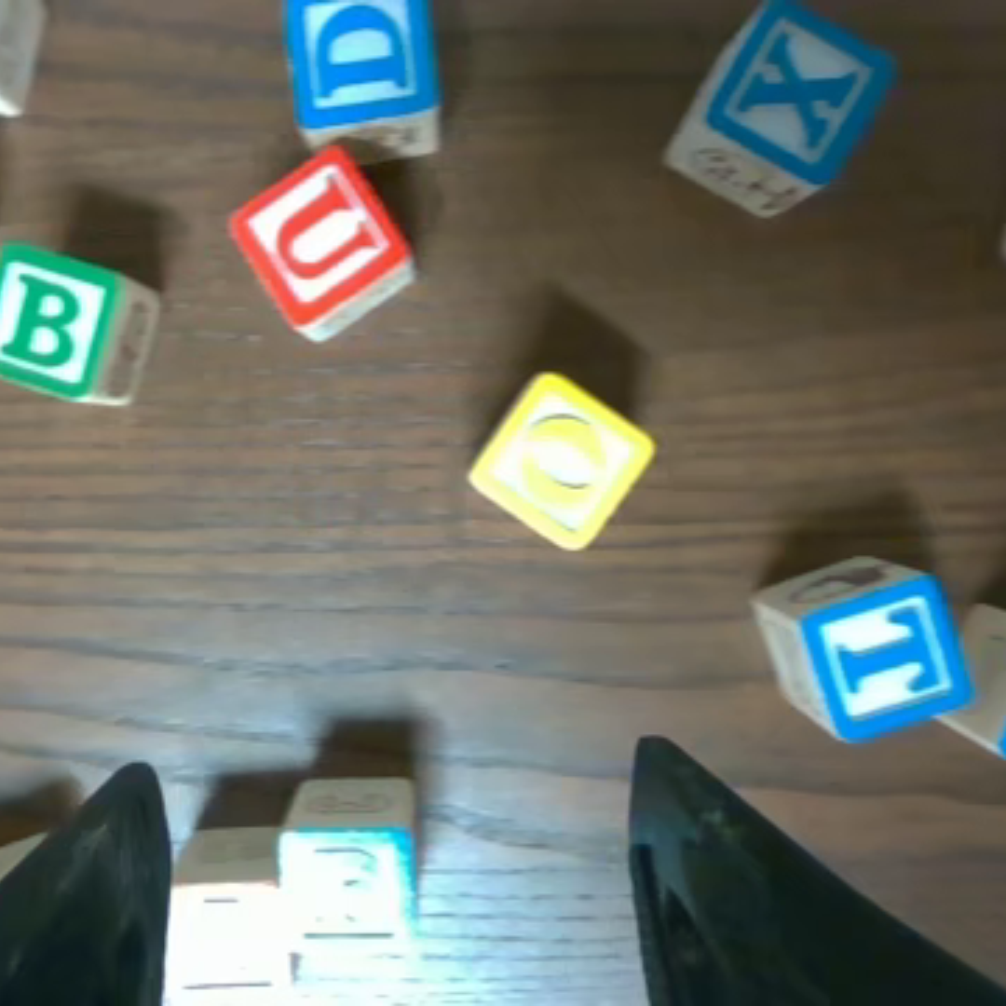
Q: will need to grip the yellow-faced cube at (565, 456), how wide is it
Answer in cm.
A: 3.0
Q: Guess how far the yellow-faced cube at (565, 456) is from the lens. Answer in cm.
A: 19.7
